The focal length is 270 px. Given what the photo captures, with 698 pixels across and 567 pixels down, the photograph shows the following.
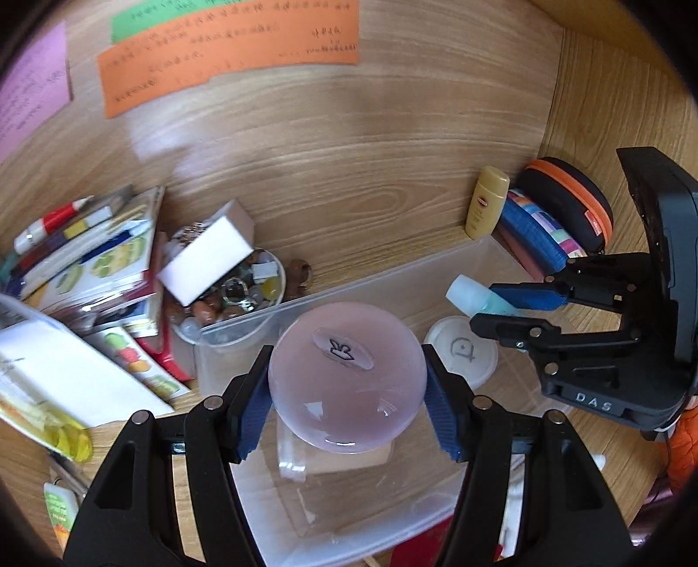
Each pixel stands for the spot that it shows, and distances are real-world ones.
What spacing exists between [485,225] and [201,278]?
1.069 ft

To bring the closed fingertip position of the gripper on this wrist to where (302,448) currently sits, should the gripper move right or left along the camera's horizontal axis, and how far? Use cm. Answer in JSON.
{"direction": "left", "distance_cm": 2.5}

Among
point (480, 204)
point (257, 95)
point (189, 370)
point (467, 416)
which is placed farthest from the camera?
point (480, 204)

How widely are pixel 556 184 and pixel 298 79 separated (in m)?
0.322

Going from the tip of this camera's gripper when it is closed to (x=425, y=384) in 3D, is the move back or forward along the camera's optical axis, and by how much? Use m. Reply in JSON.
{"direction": "back", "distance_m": 0.040}

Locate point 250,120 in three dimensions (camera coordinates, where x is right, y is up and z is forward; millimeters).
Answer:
(-78, 128, 174)

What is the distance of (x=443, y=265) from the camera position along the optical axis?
0.215 metres

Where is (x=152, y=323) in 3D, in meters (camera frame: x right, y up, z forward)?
(-0.130, -0.027, 0.141)

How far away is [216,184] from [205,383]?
6.31 inches

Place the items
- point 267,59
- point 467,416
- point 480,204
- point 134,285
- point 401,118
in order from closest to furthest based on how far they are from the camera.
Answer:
1. point 467,416
2. point 134,285
3. point 267,59
4. point 401,118
5. point 480,204

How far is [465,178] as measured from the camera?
306 millimetres

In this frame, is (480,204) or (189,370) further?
(480,204)

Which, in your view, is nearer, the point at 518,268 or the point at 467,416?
the point at 467,416

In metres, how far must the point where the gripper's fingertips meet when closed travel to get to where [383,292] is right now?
0.084

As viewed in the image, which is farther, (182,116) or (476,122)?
(476,122)

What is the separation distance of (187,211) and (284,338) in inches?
7.05

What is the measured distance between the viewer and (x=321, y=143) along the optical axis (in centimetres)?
21.4

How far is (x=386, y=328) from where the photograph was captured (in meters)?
0.097

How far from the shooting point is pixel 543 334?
0.368ft

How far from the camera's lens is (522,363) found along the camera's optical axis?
0.216 metres

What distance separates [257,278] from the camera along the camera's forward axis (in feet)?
0.690

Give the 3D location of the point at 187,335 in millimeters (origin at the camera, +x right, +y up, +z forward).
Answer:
(-124, -41, 176)

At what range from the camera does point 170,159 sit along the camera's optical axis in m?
0.165

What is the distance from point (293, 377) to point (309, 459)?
74 mm

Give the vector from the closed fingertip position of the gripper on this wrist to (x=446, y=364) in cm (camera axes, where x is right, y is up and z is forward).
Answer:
(7.5, -2.8, 5.8)

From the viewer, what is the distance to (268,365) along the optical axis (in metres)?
0.101

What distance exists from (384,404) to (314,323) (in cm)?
3.9
